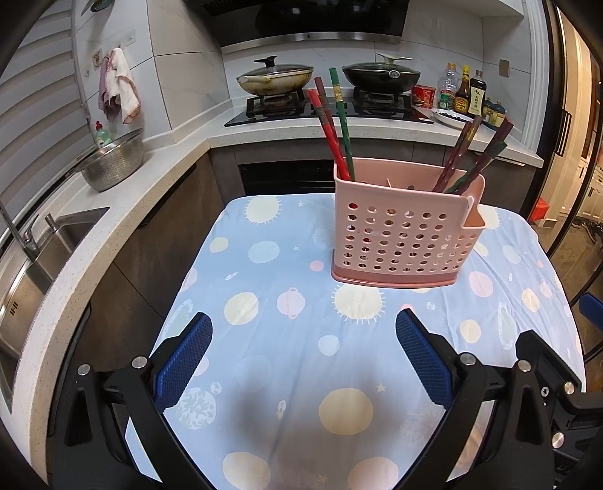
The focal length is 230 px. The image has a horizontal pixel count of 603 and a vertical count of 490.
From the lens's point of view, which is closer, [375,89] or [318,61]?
[375,89]

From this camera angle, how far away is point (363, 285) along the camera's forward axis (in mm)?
293

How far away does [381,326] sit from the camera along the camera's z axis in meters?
0.250

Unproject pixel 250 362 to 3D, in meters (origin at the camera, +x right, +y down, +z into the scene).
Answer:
(-0.058, 0.131, 0.230)

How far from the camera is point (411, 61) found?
2.673ft

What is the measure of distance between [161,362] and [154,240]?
52.4 centimetres

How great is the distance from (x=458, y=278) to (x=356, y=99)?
0.851 metres

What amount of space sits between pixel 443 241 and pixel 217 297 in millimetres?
292

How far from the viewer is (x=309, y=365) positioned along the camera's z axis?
224mm

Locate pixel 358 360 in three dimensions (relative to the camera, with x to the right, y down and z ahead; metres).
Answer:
(0.060, 0.125, 0.223)

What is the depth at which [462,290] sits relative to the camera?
0.879 ft

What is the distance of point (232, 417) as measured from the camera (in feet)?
0.603

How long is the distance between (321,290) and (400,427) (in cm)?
19.5

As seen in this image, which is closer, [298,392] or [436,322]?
[298,392]

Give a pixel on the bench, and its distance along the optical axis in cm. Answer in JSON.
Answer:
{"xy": [263, 339], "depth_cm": 24.9}

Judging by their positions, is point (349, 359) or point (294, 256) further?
point (294, 256)

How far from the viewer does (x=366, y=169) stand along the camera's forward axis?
248 millimetres

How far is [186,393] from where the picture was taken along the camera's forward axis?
0.653ft
